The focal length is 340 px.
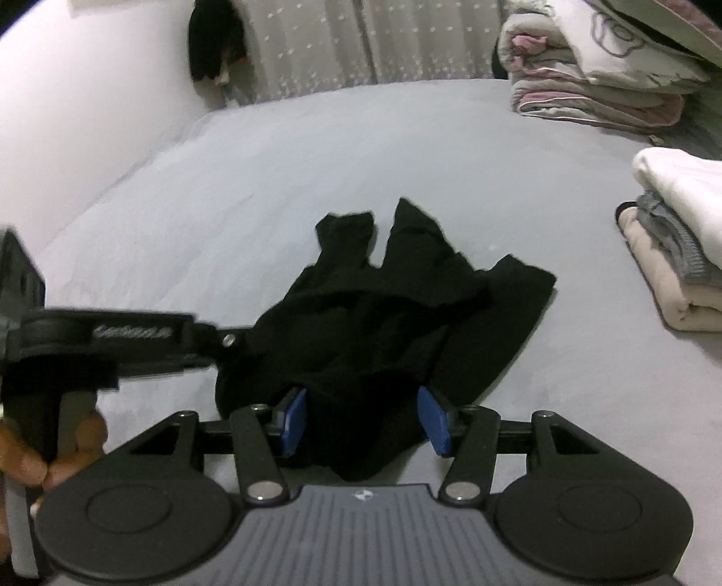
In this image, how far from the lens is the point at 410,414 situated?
0.180m

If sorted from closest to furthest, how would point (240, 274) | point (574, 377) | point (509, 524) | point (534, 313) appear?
point (509, 524), point (574, 377), point (534, 313), point (240, 274)

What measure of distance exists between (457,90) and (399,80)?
1.351m

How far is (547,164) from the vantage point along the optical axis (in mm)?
436

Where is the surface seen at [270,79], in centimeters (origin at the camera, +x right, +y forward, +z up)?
(-72.9, 210.9, 182.6)

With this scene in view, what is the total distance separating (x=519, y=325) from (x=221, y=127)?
1.383m

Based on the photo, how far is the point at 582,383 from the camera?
0.201m

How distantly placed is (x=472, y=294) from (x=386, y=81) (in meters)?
2.341

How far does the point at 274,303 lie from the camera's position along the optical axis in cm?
32.2

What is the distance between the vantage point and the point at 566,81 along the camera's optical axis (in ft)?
1.803

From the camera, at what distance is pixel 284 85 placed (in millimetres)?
2134

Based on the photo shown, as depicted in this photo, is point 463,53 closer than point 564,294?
No

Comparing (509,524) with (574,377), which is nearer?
(509,524)

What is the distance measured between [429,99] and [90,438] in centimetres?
103.3

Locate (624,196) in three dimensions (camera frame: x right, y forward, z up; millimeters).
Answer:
(370, 347, 163)

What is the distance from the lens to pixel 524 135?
0.535 m

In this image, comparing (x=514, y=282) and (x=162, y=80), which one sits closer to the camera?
(x=514, y=282)

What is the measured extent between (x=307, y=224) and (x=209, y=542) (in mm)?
406

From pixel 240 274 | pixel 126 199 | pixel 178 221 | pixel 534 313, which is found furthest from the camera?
pixel 126 199

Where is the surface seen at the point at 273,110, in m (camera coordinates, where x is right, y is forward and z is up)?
(-0.362, 1.148, 0.814)

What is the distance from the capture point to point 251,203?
503 millimetres

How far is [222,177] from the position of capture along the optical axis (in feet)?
2.116

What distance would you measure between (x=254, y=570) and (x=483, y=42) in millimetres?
2493
